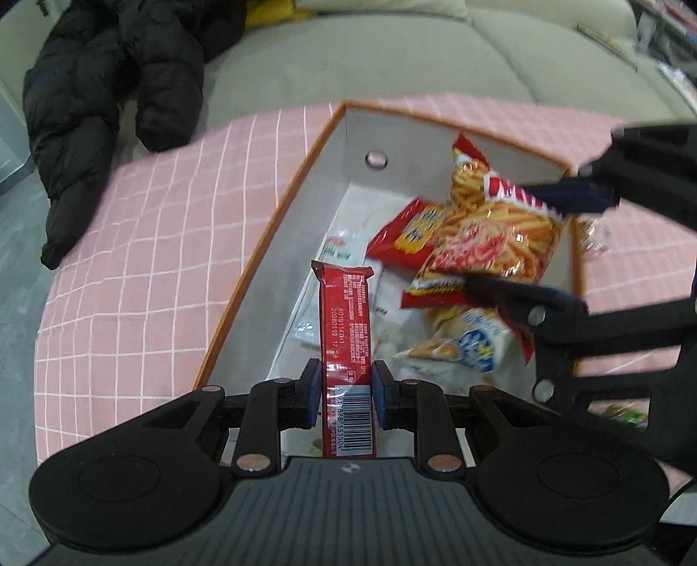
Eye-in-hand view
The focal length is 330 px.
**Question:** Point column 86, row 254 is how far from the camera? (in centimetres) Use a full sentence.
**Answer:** Relative to the camera, point column 86, row 254 sits at a depth of 32.5 cm.

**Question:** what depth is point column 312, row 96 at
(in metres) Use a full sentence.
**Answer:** Looking through the camera, point column 312, row 96 is about 0.429 m away.

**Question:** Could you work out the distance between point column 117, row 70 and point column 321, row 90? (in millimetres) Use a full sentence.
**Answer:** Point column 117, row 70 and point column 321, row 90 sit about 349 mm from each other.

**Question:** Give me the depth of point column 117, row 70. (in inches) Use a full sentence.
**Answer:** The camera sees point column 117, row 70 at a depth of 12.7 in.

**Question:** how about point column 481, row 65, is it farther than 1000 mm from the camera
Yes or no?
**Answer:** No

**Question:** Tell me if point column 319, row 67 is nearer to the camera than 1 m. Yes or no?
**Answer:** Yes

